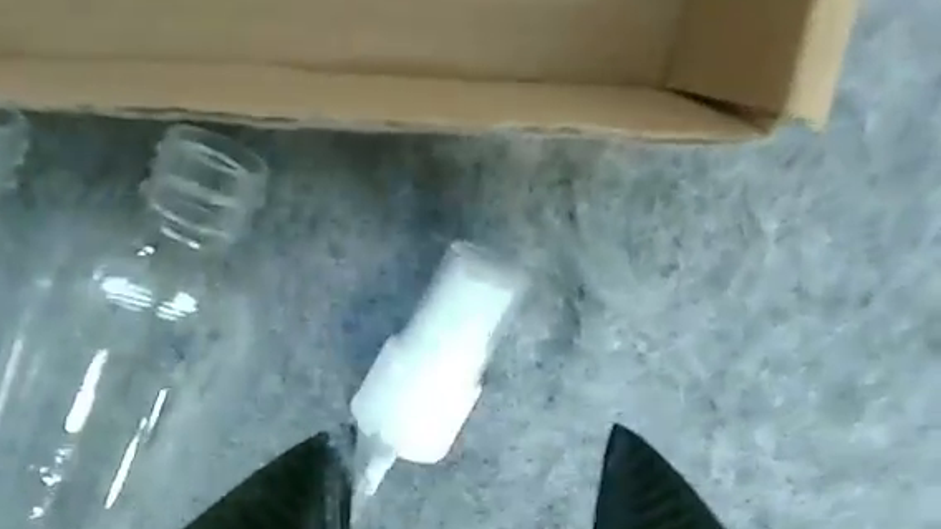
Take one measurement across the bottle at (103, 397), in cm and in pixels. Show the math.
Real span ≈ 3.6 cm
Edges: (7, 369), (164, 416)
Apparent span = √((164 − 7)² + (416 − 369)²) = 164 px
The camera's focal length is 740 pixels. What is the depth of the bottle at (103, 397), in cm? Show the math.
Depth = focal length × real span ÷ apparent span = 740 × 3.6 ÷ 164 = 16.2 cm
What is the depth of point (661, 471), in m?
0.115
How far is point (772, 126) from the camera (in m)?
0.103
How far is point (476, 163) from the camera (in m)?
0.149
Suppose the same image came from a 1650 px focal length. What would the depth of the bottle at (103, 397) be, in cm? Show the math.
Depth = focal length × real span ÷ apparent span = 1650 × 3.6 ÷ 164 = 36.2 cm
